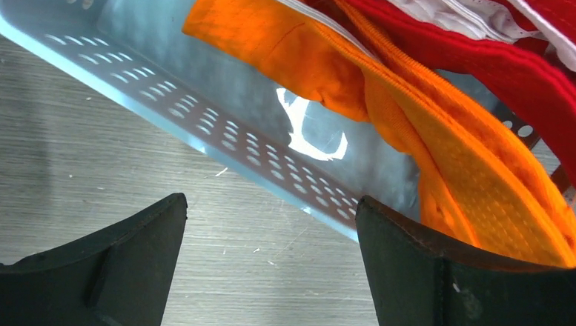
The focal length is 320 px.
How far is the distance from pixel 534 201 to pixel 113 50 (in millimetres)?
207

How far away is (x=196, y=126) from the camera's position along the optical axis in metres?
0.155

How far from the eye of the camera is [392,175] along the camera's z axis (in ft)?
0.839

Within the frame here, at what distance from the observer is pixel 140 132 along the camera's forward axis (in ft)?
0.719

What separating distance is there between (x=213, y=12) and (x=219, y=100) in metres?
0.065

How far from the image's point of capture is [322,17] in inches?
4.01

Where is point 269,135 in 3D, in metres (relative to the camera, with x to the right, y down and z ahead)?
(-0.014, -0.019, 0.230)

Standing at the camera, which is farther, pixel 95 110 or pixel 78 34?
pixel 95 110

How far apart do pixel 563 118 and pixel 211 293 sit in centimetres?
25.5

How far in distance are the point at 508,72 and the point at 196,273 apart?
245mm

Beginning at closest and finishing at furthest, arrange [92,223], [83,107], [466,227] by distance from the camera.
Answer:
1. [466,227]
2. [83,107]
3. [92,223]

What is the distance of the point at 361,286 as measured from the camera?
0.288 meters

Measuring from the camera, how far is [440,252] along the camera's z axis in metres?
0.081

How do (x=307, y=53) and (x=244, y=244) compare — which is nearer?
(x=307, y=53)

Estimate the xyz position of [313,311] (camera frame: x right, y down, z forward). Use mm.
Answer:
(22, 133, 288)

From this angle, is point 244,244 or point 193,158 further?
point 244,244

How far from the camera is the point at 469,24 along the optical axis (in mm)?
138

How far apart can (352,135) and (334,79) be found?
4.8 centimetres

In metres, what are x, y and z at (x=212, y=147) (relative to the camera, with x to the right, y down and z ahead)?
(-0.035, -0.007, 0.147)

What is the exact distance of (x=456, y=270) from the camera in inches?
2.71

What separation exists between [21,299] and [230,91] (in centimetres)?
18.2

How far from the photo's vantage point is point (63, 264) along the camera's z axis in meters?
0.066

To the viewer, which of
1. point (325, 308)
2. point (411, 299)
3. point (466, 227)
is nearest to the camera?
point (411, 299)
